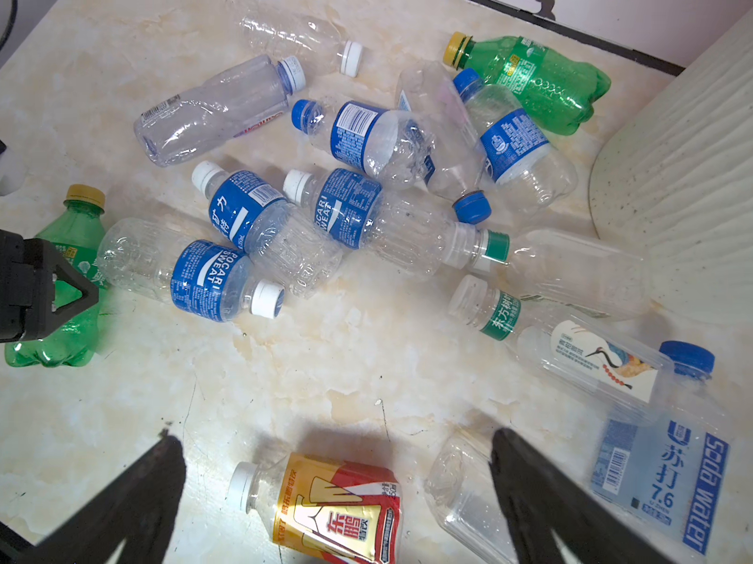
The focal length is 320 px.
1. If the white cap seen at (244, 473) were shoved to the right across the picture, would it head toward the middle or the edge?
the middle
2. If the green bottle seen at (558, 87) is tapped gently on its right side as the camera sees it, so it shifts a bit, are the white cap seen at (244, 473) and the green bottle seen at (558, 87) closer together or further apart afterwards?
closer together
